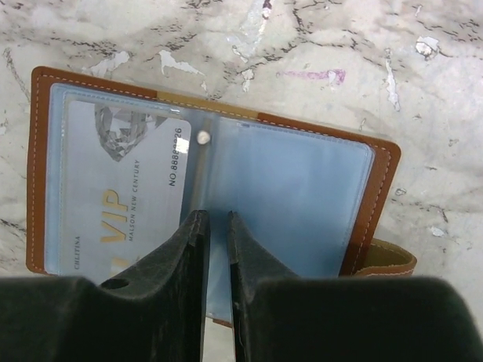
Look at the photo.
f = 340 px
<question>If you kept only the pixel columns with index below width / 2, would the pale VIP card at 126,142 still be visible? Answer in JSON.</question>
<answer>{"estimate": "yes"}</answer>
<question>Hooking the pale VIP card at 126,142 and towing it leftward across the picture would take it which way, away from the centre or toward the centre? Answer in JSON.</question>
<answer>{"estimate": "away from the centre"}</answer>
